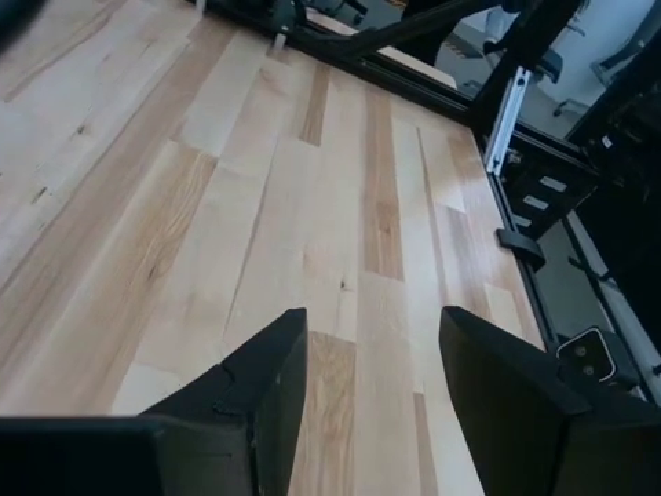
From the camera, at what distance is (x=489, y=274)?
443 mm

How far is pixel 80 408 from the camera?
0.219 m

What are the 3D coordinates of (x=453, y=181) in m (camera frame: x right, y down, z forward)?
(0.153, -0.083, 0.550)

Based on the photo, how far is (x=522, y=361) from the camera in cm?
7.5

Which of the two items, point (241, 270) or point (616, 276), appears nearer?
point (241, 270)

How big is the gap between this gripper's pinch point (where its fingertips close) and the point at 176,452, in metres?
0.077

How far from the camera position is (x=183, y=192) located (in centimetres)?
34.9

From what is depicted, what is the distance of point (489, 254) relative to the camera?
46.9 cm

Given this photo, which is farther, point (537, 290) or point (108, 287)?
point (537, 290)

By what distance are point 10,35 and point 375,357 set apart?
1.369 feet

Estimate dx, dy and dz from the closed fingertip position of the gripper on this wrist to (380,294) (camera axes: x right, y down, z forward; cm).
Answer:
(2.9, 1.7, 25.1)

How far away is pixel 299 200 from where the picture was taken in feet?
1.317

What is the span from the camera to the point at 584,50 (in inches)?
150.25

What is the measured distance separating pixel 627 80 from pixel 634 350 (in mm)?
1774

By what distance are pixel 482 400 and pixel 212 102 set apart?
0.433m

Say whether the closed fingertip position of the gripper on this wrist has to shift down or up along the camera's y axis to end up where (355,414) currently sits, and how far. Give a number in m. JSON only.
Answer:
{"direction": "down", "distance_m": 0.084}

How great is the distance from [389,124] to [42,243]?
432 millimetres

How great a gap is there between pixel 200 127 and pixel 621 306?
2639mm

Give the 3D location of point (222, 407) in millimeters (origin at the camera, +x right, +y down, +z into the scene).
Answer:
(-15, 22, 60)

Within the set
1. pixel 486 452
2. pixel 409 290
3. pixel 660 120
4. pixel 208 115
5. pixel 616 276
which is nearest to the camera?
pixel 486 452

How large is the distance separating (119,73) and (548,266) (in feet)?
7.994

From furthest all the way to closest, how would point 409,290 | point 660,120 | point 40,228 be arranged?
point 660,120 > point 409,290 > point 40,228

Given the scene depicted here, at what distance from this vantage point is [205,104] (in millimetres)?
444

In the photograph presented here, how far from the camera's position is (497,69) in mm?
649

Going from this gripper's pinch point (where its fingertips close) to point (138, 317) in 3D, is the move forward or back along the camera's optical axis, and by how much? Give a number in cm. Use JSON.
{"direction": "forward", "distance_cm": 15.5}

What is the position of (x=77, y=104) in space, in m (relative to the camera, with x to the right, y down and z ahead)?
(-0.208, -0.119, 0.369)

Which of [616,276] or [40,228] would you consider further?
[616,276]
